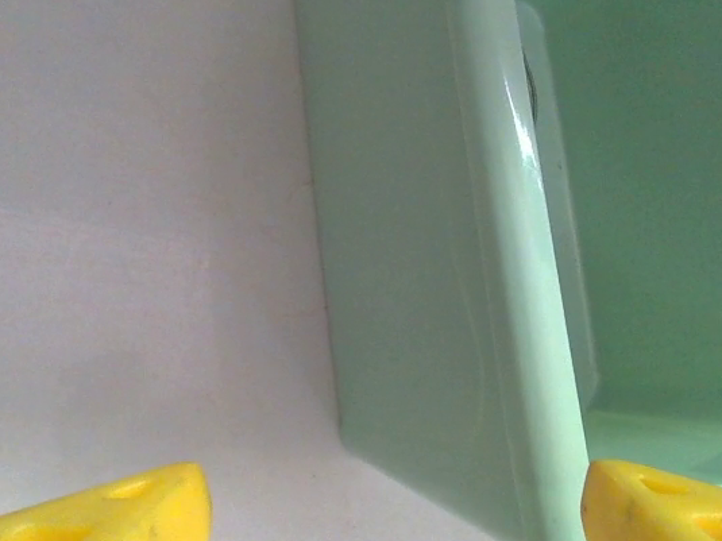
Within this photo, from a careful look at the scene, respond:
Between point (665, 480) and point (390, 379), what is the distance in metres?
0.148

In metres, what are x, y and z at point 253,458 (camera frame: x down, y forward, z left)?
(0.095, 0.268, 0.055)

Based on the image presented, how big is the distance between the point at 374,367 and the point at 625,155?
0.240 m

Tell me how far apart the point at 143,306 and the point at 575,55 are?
0.337 m

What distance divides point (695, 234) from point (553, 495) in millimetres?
266

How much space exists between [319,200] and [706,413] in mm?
259

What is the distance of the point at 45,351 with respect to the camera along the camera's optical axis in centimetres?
23.9

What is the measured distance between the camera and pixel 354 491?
28.7 cm

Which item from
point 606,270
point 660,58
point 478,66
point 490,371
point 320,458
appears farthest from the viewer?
point 606,270

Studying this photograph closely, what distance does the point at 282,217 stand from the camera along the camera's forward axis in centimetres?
29.6

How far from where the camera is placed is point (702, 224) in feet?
1.008

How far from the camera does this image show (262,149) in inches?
11.74

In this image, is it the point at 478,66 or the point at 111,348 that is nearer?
the point at 478,66

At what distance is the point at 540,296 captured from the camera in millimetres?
117

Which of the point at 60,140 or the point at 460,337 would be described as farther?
the point at 60,140

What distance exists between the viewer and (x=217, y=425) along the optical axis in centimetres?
26.4

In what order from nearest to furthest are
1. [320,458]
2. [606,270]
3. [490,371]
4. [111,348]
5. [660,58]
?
[490,371]
[111,348]
[320,458]
[660,58]
[606,270]

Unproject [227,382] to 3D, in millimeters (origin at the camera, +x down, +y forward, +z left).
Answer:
(57, 269, 67)

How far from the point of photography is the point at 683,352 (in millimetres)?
317

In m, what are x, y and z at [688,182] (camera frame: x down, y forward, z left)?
(-0.054, 0.314, -0.200)

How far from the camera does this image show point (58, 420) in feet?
0.777

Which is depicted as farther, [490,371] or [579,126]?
[579,126]

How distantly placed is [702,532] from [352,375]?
20.7 centimetres
